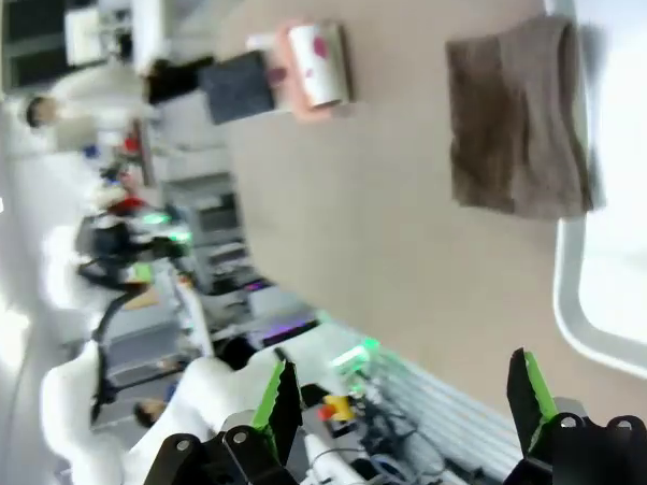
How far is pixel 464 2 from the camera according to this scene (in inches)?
11.77

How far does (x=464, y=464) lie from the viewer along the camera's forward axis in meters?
0.649

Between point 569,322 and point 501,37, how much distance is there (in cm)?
23.9

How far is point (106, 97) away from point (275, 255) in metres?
1.874

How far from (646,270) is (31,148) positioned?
532.2 cm

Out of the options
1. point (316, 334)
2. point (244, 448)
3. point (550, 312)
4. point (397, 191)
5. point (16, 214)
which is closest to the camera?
point (244, 448)

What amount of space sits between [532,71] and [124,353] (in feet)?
17.021

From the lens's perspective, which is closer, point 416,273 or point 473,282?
point 473,282

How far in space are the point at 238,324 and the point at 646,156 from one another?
7.568ft

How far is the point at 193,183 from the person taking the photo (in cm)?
241.4

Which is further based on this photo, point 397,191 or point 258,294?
point 258,294

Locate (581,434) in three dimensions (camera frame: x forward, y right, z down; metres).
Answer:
(0.072, 0.063, 0.046)

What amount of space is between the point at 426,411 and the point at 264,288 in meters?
1.677

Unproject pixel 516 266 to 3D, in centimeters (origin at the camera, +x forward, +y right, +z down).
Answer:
(33.6, 18.0, 2.1)

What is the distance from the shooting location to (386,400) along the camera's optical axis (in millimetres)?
827

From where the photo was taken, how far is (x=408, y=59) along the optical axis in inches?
14.88

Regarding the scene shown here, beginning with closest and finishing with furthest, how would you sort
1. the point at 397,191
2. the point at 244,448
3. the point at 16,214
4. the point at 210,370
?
the point at 244,448 < the point at 397,191 < the point at 210,370 < the point at 16,214

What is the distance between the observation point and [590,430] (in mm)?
73

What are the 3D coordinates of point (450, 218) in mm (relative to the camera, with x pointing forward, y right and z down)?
(393, 132, -25)

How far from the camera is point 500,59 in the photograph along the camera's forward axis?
0.910 ft

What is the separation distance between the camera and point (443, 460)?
705 millimetres

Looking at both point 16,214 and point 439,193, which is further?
point 16,214

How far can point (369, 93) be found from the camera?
0.444m
